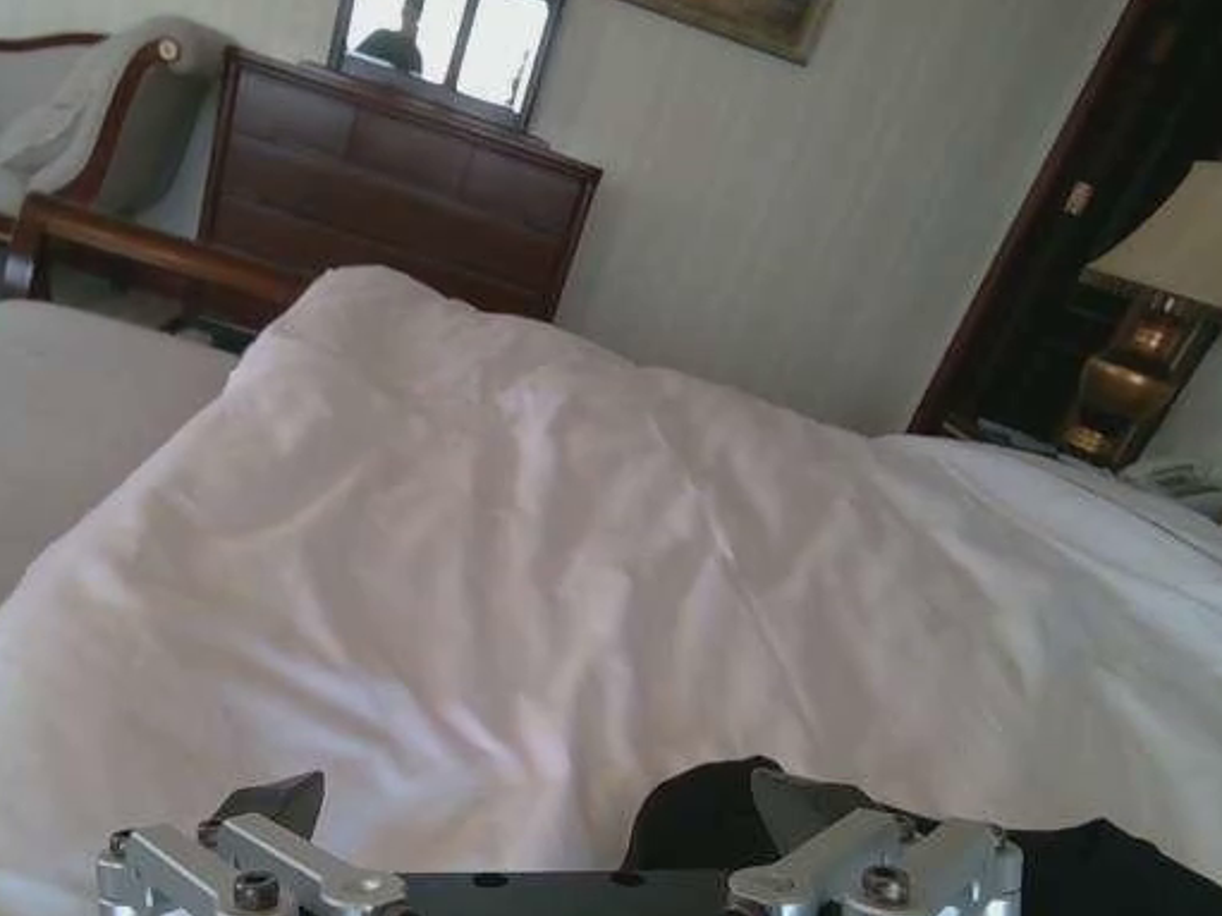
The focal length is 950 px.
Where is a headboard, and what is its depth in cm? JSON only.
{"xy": [333, 173], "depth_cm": 284.4}
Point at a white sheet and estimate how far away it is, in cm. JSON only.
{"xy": [467, 563], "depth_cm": 67.4}
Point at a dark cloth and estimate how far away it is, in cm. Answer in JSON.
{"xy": [386, 46], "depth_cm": 308.6}
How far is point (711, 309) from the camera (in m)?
3.522
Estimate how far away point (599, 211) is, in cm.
336.0
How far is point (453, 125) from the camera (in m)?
2.796
